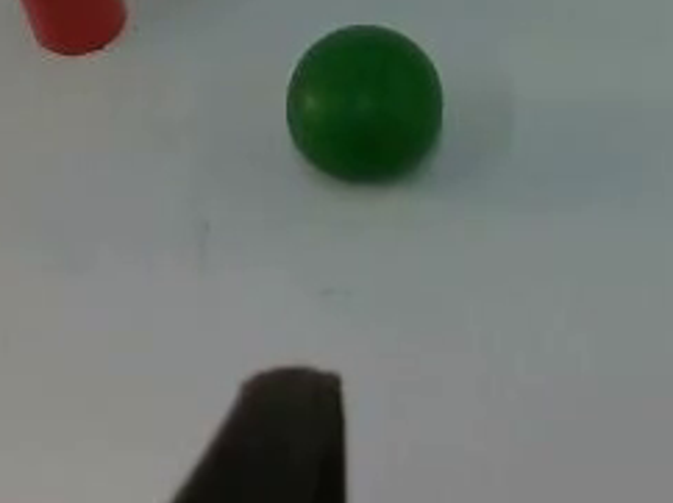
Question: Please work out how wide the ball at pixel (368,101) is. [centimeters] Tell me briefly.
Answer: To fit around the ball at pixel (368,101), the fingers should spread 4 cm.

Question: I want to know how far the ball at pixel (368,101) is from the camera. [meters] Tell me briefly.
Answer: Relative to the camera, the ball at pixel (368,101) sits at a depth of 0.45 m.

